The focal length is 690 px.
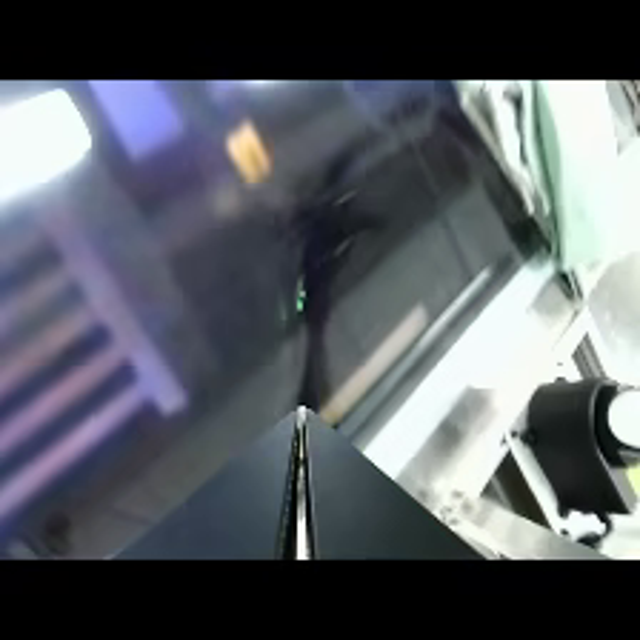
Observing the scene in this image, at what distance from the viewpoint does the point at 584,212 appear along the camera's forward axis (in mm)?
816

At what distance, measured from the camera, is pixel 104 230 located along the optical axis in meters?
0.46

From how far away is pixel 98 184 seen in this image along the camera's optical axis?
455 millimetres

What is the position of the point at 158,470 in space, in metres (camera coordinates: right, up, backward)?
(-0.095, -0.094, -0.465)

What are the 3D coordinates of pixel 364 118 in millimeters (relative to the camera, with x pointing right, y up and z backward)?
(60, 193, -621)

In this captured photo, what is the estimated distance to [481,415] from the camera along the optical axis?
0.69 m

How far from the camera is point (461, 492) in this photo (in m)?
0.64

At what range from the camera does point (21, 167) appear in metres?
0.42

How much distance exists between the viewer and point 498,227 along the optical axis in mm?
748

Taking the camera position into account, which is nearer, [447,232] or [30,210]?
[30,210]

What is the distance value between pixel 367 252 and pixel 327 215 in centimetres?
5.5

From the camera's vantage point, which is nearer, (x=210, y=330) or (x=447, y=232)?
(x=210, y=330)

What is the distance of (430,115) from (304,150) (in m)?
0.18

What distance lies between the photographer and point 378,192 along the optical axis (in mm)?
628

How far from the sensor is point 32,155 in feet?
1.41

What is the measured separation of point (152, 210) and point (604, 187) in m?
0.59

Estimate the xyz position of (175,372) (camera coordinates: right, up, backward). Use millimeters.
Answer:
(-86, -29, -480)

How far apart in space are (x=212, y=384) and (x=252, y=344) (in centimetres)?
4.8

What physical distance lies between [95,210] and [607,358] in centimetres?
66.7

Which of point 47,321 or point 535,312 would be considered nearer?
point 47,321

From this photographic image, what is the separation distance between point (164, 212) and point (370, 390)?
9.33 inches
